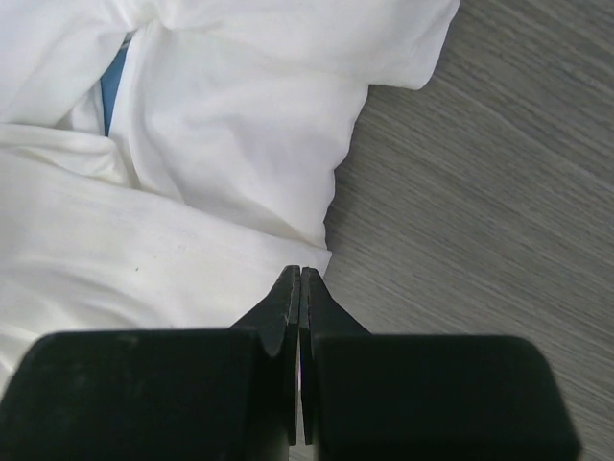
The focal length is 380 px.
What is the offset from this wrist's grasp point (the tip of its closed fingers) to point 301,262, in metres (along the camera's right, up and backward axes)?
(0.000, 0.002, -0.031)

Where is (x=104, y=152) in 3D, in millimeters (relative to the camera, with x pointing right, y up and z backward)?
(-96, 37, -175)

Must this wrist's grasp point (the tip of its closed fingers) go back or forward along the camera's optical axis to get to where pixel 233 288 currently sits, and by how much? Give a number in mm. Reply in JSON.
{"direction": "forward", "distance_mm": 35}

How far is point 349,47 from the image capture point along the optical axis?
0.15 m

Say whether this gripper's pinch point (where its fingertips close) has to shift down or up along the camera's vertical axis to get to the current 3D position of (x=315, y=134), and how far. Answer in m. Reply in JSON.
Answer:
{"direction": "up", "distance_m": 0.061}

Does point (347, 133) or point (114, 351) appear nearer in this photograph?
point (114, 351)

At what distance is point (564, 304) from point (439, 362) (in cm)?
20.2

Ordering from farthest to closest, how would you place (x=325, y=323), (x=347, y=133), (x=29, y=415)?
(x=347, y=133), (x=325, y=323), (x=29, y=415)

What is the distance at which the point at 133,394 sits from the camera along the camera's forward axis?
0.102 feet

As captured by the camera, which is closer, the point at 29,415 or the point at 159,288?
the point at 29,415

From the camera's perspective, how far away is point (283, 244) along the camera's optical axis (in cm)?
17.8

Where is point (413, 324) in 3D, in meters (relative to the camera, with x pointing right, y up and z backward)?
(0.056, -0.050, -0.199)

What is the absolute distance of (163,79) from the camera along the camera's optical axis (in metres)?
0.17

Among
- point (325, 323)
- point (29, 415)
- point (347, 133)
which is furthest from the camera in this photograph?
point (347, 133)

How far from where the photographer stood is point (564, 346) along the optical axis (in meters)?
0.20

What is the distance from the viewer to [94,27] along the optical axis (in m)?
0.16

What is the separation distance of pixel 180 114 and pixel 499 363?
6.59 inches

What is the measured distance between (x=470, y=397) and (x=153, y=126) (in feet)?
0.57

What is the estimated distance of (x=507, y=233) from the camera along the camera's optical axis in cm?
18.3

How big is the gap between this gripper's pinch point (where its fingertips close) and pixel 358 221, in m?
0.05

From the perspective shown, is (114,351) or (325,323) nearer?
(114,351)

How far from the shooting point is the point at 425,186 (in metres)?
0.18

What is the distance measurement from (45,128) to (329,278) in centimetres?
15.3

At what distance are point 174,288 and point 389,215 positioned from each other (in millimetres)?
111

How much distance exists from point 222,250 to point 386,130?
0.10 metres

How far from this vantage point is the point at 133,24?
162mm

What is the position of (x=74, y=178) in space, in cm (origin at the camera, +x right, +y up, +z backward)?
(-11.1, 2.4, -17.6)
